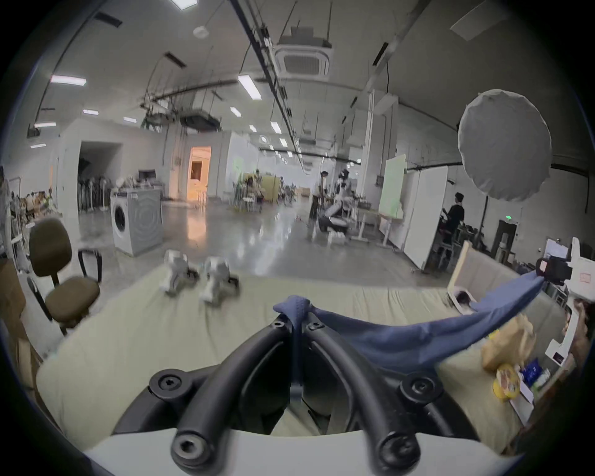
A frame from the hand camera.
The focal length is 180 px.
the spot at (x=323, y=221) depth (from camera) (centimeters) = 415.7
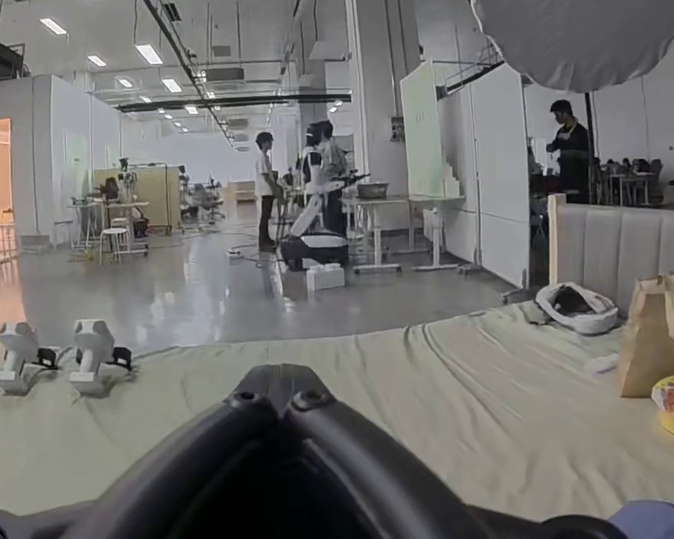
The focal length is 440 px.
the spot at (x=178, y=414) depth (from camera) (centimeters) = 88.8
